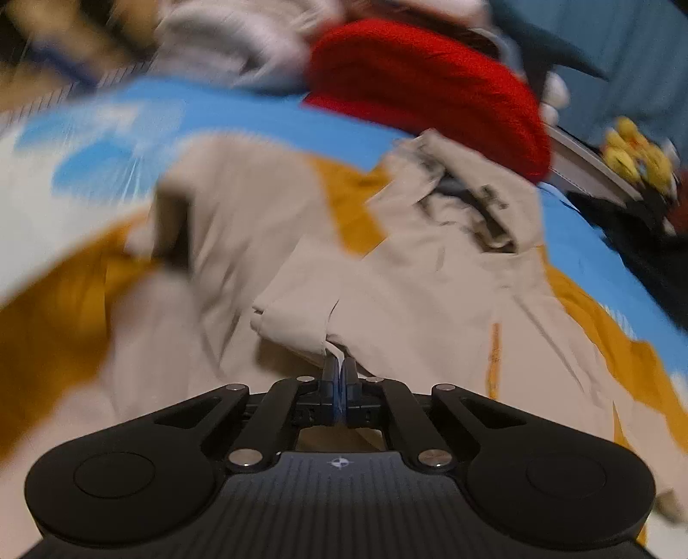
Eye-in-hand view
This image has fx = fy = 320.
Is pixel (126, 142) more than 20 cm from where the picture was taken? Yes
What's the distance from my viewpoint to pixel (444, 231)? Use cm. 38.6 cm
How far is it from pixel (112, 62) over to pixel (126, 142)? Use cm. 63.8 cm
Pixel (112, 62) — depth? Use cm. 62.1 cm
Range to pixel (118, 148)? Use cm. 38.7 cm
